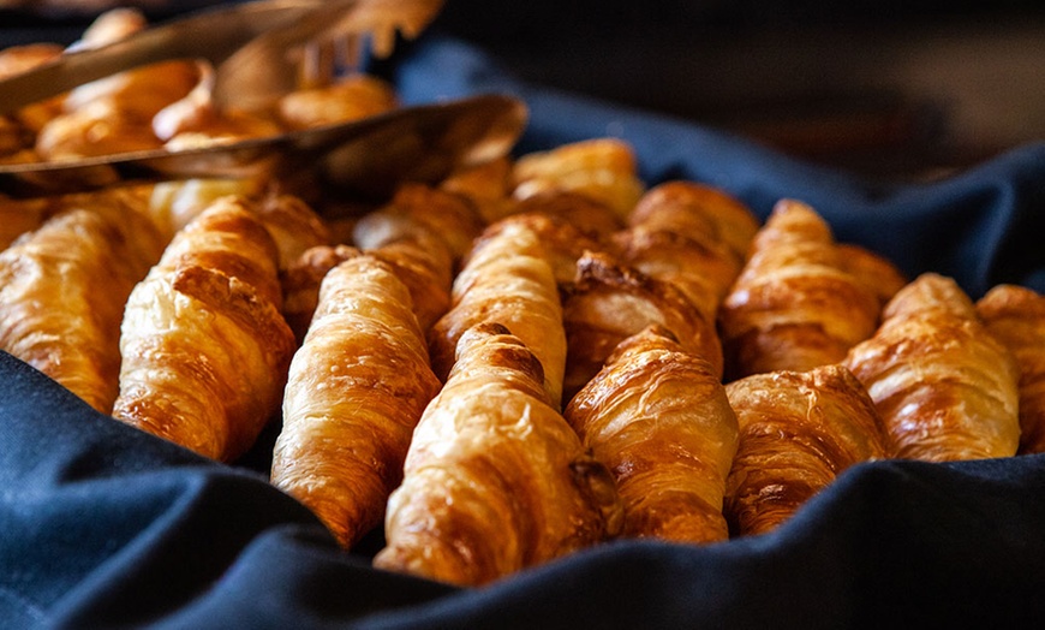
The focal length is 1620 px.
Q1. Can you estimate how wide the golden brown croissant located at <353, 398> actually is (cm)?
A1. 4.2 centimeters

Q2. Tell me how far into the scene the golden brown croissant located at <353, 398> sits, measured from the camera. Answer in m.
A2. 0.487 meters

